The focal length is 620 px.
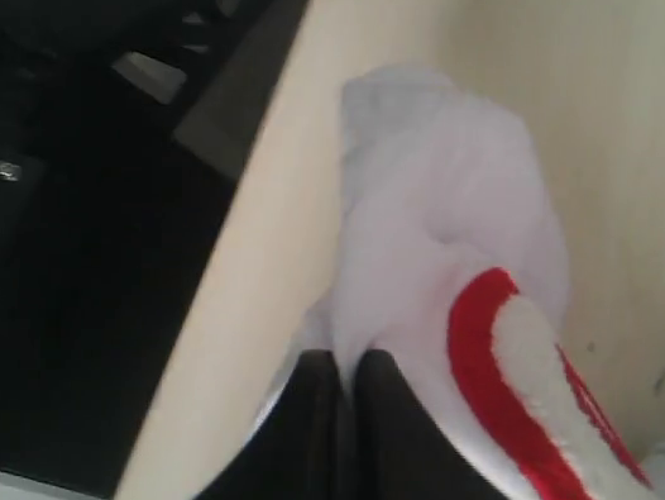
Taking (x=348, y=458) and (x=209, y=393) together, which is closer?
(x=348, y=458)

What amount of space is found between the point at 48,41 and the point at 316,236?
210mm

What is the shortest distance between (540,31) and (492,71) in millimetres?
34

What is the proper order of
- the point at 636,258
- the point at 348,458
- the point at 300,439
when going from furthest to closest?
1. the point at 636,258
2. the point at 348,458
3. the point at 300,439

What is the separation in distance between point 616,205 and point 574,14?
10.9cm

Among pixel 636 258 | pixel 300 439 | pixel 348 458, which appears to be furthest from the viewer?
pixel 636 258

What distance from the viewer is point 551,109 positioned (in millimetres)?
319

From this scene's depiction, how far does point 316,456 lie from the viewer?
0.082 meters

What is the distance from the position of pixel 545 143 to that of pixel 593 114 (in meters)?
0.030

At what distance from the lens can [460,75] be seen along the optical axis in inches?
12.89

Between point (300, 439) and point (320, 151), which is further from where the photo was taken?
point (320, 151)

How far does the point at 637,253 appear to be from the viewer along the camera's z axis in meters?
0.298

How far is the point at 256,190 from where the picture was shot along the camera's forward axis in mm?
318

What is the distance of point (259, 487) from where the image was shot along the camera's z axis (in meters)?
0.074

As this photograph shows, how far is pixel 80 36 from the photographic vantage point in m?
0.373

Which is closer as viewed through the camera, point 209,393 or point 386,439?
point 386,439

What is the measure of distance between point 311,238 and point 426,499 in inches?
9.59

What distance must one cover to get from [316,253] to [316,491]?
23.6 centimetres

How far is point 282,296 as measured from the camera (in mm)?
307

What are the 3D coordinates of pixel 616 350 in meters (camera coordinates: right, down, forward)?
(0.130, 0.046, 0.289)

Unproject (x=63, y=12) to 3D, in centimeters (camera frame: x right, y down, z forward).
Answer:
(-16.1, -14.2, 37.3)

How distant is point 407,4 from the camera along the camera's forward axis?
1.107 ft

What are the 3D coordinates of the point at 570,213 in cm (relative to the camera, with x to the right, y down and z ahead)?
(11.7, -1.8, 30.4)
